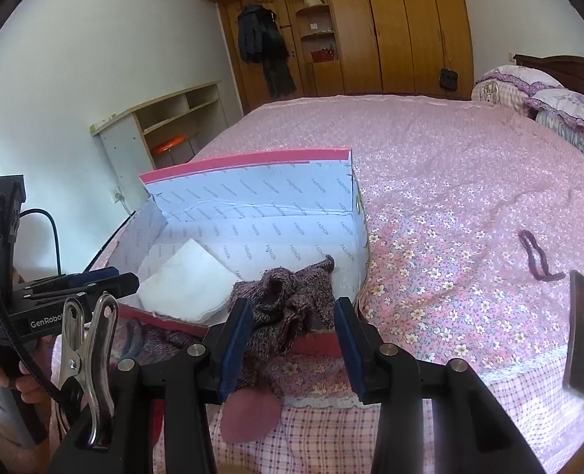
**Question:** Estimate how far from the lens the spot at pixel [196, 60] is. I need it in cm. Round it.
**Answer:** 193 cm

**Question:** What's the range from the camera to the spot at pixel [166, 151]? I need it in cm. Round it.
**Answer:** 145 cm

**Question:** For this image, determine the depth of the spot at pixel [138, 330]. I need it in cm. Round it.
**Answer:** 19 cm

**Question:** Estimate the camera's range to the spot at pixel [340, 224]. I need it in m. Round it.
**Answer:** 0.27 m

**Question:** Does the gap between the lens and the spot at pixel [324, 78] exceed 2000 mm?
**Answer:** yes

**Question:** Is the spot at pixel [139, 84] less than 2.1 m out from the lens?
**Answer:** yes

